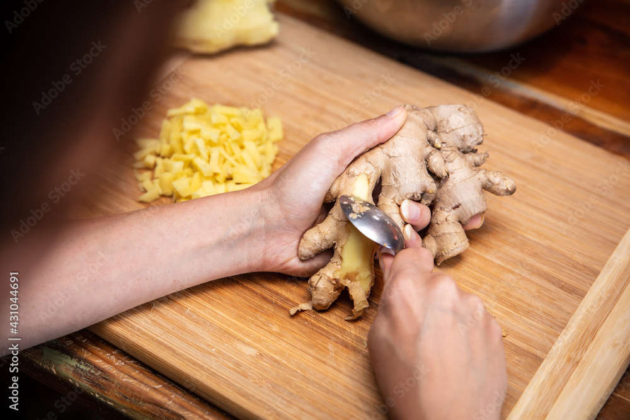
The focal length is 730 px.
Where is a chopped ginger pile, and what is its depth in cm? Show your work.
Location: (206, 152)
Opposite edges: (136, 174), (281, 130)
Apparent size = √((281 − 136)² + (174 − 130)²) = 152 px
Actual size ≈ 12.7 cm
Depth = focal length × actual size ÷ apparent size = 730 × 12.7 ÷ 152 = 61.0 cm
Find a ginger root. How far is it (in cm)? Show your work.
Location: (403, 176)
Opposite edges: (292, 310), (481, 125)
Apparent size = √((481 − 292)² + (310 − 125)²) = 264 px
Actual size ≈ 19.2 cm
Depth = focal length × actual size ÷ apparent size = 730 × 19.2 ÷ 264 = 53.1 cm
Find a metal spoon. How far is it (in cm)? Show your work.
Location: (372, 222)
Opposite edges: (340, 196), (404, 247)
Apparent size = √((404 − 340)² + (247 − 196)²) = 82 px
Actual size ≈ 5.4 cm
Depth = focal length × actual size ÷ apparent size = 730 × 5.4 ÷ 82 = 48.1 cm
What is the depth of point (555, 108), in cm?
68.4
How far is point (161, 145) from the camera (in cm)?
62.1
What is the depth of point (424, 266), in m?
0.481
